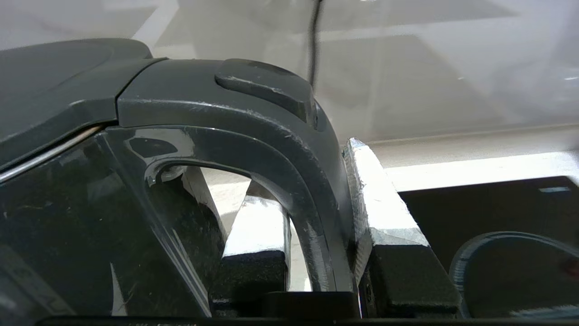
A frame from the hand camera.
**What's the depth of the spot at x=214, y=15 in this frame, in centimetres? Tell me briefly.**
Around 27.9 cm.

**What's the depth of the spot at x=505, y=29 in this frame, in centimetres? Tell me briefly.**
Around 32.6 cm.

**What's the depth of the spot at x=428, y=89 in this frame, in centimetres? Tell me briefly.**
Around 36.6 cm.

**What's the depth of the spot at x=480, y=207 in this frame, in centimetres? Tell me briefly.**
Around 39.9 cm.

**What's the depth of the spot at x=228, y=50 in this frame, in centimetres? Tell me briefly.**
Around 30.3 cm.

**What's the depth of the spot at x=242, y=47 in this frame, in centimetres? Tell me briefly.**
Around 30.3 cm.

